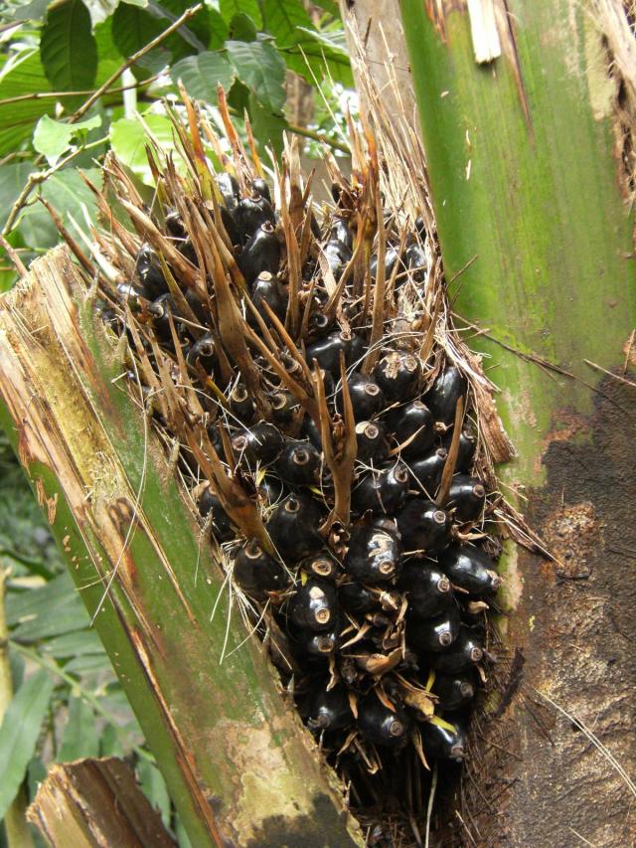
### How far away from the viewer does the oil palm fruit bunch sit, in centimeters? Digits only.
62.7

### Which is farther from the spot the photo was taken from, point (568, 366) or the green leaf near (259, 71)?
green leaf near (259, 71)

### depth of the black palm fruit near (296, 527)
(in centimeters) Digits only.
60.5

